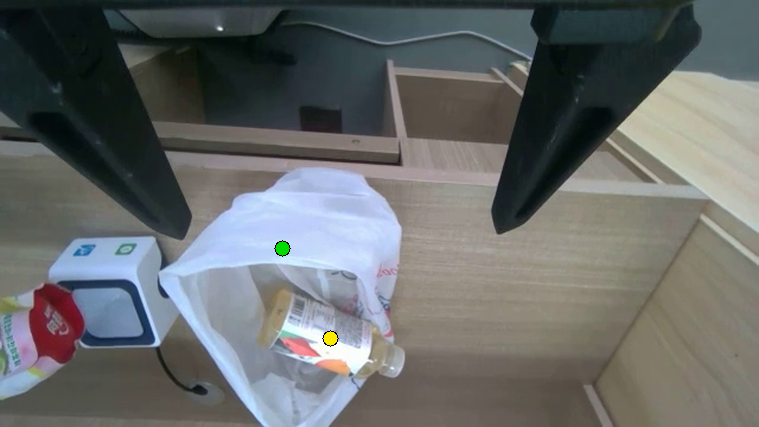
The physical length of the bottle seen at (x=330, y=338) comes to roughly 170 mm.
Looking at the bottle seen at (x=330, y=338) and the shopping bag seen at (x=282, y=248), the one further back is the bottle.
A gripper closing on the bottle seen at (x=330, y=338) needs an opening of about 66 mm.
